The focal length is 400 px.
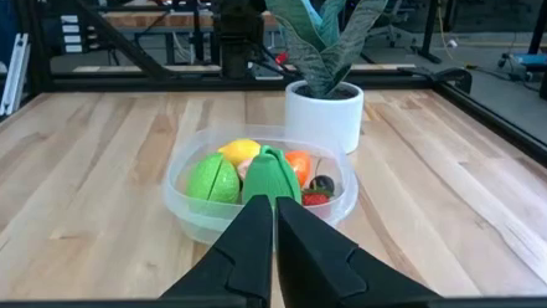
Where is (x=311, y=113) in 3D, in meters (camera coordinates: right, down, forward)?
(0.045, -0.048, 0.485)

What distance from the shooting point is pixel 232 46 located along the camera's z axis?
0.711 m

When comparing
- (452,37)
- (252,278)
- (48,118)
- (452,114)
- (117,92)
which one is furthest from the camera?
(452,37)

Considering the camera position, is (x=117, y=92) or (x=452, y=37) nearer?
(x=117, y=92)

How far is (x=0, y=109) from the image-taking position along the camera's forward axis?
0.607m

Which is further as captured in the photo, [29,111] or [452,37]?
[452,37]

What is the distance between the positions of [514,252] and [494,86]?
12.493 ft

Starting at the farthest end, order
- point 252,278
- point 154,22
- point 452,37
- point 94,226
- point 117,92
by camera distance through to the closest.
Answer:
point 452,37 > point 154,22 > point 117,92 > point 94,226 > point 252,278

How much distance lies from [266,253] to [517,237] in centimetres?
37.7

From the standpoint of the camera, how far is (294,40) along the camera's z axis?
0.457 m

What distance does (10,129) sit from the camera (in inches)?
21.63

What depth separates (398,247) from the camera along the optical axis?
357 millimetres

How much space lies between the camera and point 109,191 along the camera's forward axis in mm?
419

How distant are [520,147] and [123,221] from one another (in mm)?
495

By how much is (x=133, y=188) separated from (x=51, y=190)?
0.285 ft

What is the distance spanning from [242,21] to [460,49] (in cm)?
485.0

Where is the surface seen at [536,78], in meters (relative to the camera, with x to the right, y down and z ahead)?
(2.402, -0.690, 3.844)

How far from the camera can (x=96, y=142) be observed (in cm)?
52.2

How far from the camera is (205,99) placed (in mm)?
679

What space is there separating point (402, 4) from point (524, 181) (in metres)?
4.685

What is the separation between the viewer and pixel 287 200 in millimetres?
104

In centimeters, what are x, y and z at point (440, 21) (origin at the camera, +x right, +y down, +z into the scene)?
(188.4, -149.6, 465.9)

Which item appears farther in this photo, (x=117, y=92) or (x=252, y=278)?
(x=117, y=92)
